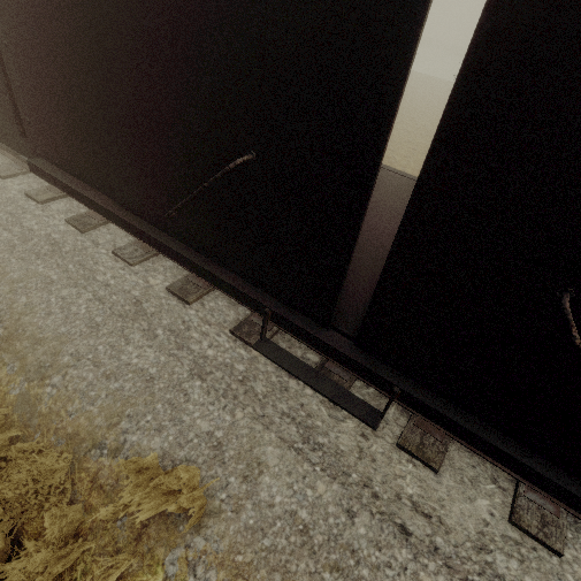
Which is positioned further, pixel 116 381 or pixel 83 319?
pixel 83 319

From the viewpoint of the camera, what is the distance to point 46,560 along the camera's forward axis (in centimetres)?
280

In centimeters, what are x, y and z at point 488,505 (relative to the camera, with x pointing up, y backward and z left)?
(-184, -315, -170)

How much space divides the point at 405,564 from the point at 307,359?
6.37ft

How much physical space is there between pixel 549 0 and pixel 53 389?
4.46 meters

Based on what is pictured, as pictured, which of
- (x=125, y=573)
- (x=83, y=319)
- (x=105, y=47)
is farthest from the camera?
(x=83, y=319)

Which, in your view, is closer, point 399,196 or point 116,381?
point 116,381

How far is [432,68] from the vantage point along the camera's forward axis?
30856 mm

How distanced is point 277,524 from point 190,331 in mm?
2101

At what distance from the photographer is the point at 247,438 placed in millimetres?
3455

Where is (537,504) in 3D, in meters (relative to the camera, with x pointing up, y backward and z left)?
(-1.84, -3.15, -2.13)

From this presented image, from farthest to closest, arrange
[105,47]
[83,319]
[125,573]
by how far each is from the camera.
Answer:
[83,319] > [125,573] > [105,47]

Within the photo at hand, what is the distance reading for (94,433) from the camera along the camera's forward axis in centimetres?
340

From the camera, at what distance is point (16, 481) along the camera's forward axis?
295 centimetres

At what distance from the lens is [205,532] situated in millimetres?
2921

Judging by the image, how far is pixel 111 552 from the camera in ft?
9.79

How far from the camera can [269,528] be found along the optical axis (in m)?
2.94

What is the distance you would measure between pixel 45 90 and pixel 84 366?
2625 millimetres

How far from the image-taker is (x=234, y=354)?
157 inches

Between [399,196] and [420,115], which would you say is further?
[420,115]

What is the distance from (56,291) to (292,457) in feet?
11.1

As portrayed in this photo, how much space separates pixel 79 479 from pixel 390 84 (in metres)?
3.78
